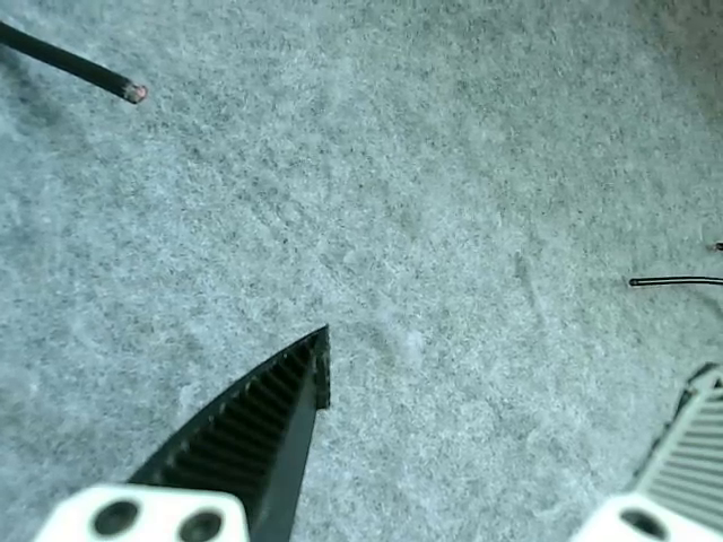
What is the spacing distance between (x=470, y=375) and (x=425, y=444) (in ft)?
0.103

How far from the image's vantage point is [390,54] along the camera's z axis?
188 millimetres

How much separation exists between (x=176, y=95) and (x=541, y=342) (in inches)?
6.48

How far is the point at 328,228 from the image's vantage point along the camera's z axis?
17.3cm

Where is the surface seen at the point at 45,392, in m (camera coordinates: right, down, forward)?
(-0.084, 0.032, 0.135)

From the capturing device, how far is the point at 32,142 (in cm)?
13.7

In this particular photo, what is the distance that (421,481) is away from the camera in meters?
0.184

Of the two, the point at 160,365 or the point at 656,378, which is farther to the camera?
the point at 656,378

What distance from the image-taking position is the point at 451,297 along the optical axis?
0.193 m

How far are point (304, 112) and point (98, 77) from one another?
6.3 centimetres

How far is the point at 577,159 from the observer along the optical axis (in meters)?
0.229

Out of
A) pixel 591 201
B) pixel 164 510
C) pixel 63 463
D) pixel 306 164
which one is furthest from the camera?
pixel 591 201

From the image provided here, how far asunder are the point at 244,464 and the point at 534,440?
0.155 meters

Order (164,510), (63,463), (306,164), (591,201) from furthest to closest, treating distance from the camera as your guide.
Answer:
(591,201) → (306,164) → (63,463) → (164,510)

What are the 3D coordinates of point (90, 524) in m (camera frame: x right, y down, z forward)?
(-0.036, 0.034, 0.068)

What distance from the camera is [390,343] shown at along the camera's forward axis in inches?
7.11

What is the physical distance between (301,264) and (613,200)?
0.515ft

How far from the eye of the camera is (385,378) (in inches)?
7.06

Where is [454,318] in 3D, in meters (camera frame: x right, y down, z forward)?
(0.035, 0.018, 0.193)

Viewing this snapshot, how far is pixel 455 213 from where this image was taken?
0.197m

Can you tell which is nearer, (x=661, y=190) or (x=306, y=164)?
(x=306, y=164)

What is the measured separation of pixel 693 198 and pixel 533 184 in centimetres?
11.1

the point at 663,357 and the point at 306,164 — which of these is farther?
the point at 663,357
